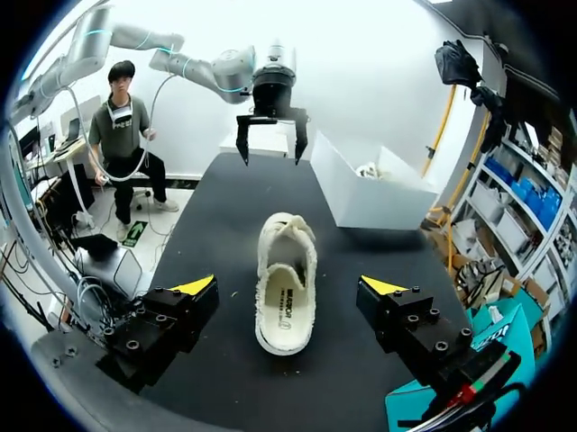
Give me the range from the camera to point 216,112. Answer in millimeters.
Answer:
1300 millimeters
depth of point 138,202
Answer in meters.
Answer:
1.385 meters
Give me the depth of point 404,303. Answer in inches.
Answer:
2.5 inches
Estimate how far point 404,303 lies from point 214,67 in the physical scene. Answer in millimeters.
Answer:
518 millimeters
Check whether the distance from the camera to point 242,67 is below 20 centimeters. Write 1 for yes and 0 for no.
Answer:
0
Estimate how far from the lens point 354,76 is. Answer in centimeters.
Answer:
114.3 centimeters
